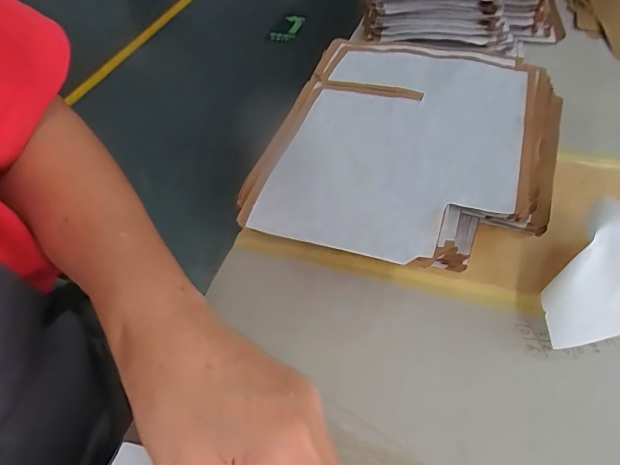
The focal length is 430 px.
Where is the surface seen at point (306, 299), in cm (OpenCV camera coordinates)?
(-0.1, 5.0, 32.2)

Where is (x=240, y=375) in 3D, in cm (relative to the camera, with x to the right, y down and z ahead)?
(-3.0, 6.5, 20.0)

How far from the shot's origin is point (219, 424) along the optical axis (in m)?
0.189

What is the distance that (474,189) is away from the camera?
0.983 ft

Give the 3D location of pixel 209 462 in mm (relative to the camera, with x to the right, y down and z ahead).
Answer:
(-42, 99, 190)

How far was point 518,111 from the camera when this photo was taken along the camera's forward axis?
0.347m

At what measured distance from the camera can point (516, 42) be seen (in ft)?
1.642

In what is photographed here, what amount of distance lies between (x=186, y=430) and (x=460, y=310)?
0.195m

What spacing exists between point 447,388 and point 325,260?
0.130 metres

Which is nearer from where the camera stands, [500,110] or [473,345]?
[473,345]

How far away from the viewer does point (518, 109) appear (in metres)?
0.349

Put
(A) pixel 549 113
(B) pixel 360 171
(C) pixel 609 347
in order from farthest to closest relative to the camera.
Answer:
(A) pixel 549 113, (B) pixel 360 171, (C) pixel 609 347

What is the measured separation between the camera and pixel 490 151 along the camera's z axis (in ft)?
1.055

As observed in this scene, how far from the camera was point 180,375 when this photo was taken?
0.197 m

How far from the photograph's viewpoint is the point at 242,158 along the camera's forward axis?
2531 millimetres

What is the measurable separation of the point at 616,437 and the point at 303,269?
23.0cm

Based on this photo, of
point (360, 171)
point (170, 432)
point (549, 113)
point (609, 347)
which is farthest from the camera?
point (549, 113)

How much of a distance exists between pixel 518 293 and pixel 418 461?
136mm

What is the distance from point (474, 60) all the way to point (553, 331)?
270 millimetres

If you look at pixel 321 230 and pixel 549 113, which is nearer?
pixel 321 230

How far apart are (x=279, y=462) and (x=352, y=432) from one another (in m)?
0.084

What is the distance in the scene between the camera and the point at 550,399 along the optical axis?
253 millimetres

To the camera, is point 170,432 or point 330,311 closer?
point 170,432
